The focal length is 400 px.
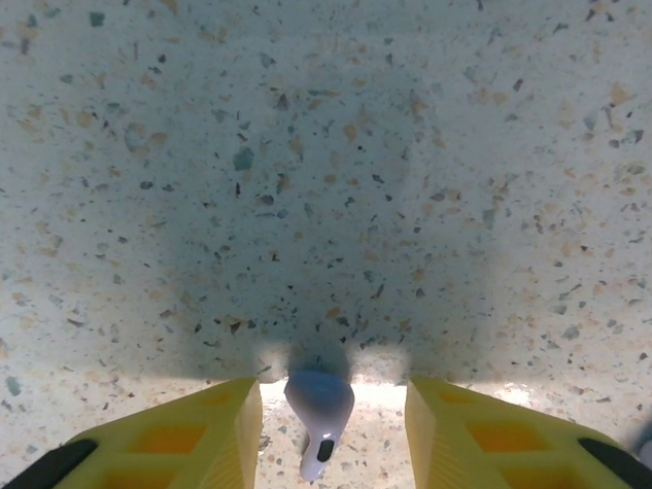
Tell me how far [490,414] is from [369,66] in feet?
0.229

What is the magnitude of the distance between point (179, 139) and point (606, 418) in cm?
12.2

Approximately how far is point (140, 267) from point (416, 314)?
6.5cm

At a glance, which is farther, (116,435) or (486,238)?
(486,238)

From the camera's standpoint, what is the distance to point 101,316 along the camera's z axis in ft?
0.319

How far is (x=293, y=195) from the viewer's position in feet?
0.288

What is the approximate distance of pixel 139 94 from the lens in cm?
8.3

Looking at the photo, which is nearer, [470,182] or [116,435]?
[116,435]

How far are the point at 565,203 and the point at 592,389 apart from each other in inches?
1.90

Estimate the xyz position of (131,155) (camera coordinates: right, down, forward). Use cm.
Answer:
(-4.2, -1.9, 8.7)

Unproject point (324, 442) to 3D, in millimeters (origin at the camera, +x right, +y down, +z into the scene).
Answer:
(0, 44, 89)

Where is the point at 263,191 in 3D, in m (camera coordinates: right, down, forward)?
(-0.014, -0.011, 0.088)

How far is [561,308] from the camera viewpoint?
0.093m

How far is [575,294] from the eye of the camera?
92 mm

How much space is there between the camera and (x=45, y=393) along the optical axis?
10.4 cm

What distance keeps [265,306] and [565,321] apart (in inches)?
2.79

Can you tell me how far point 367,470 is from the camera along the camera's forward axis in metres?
0.107

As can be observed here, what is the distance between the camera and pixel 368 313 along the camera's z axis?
0.095 meters

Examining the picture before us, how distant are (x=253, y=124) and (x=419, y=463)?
0.255 ft

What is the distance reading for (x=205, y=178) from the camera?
88mm
